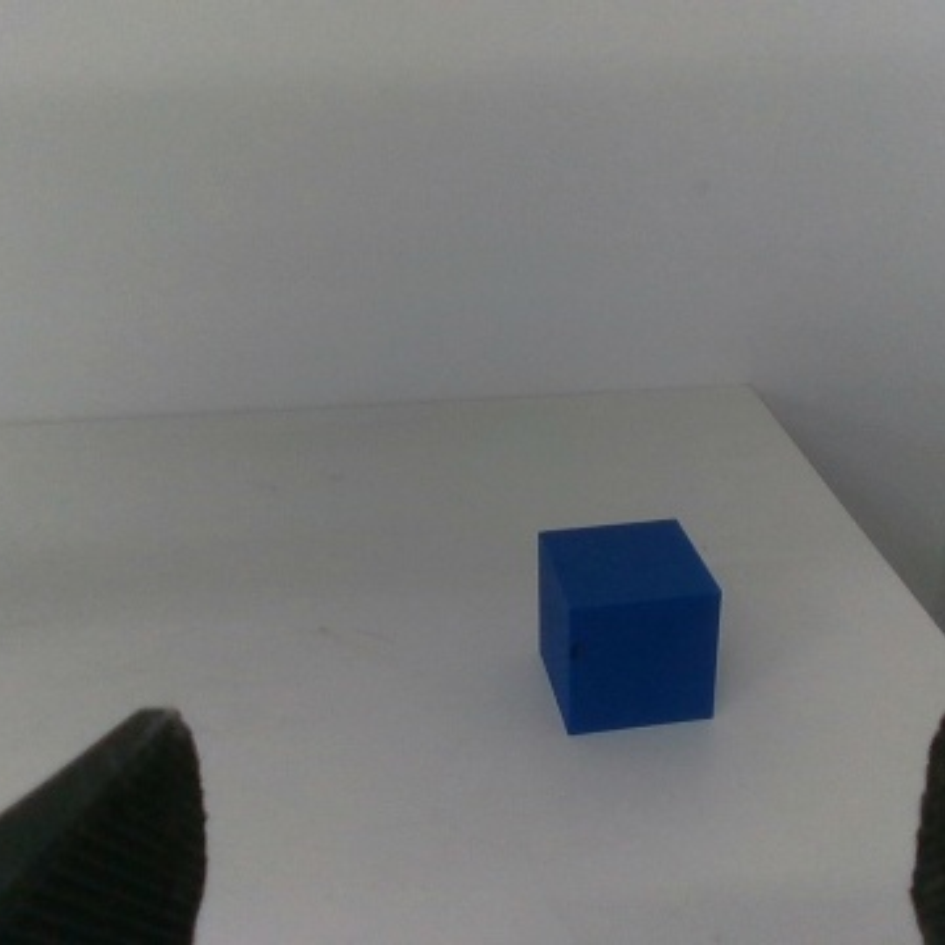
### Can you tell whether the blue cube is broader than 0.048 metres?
Yes.

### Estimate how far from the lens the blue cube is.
0.384 metres from the camera.

